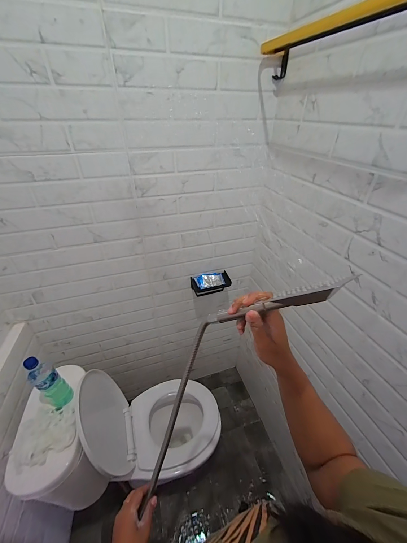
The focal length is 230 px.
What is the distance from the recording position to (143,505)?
44.0 cm

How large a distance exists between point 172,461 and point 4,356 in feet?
2.498

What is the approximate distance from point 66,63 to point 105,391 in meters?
1.075

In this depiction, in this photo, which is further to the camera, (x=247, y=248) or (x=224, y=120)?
(x=247, y=248)

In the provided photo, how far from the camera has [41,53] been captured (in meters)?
0.563

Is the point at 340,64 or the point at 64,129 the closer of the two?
the point at 340,64

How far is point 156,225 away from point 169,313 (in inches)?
19.11

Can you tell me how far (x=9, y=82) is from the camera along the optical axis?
57.3cm

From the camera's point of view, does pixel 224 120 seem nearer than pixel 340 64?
No

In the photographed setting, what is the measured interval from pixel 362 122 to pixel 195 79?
0.470 meters

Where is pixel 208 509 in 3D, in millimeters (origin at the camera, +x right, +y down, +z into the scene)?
(22, 1159, 1080)

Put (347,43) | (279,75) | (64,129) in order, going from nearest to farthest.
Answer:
(347,43) < (64,129) < (279,75)

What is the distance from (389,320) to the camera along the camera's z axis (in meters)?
0.531

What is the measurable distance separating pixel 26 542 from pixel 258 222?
1411mm

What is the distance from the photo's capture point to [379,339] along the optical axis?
0.561 m

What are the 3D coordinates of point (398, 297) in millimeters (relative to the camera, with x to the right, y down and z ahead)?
(437, 58, 504)

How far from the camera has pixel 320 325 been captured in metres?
0.753

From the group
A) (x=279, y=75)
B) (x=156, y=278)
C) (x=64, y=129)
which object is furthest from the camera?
(x=156, y=278)

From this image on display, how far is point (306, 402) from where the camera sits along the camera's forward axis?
35.7 centimetres

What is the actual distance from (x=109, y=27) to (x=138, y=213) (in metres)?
0.470

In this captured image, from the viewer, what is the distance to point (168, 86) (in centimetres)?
67.0

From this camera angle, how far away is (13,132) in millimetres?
621

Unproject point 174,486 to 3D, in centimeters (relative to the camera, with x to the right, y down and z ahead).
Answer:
(-14.0, 105.3, 109.1)
